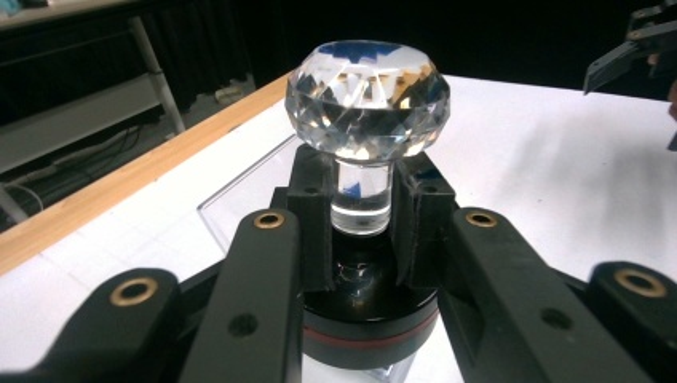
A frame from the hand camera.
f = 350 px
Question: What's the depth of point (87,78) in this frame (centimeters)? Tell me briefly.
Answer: The camera sees point (87,78) at a depth of 139.4 cm.

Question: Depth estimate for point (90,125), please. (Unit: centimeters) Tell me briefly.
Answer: In camera coordinates, point (90,125) has a depth of 144.2 cm.

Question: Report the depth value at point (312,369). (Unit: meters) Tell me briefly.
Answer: Looking through the camera, point (312,369) is about 0.208 m away.

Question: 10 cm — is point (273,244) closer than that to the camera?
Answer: Yes.

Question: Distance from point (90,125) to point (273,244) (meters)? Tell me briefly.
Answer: As the crow flies, point (273,244) to point (90,125) is 1.743 m.

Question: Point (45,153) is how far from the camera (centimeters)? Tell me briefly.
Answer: The estimated depth of point (45,153) from the camera is 136.5 cm.

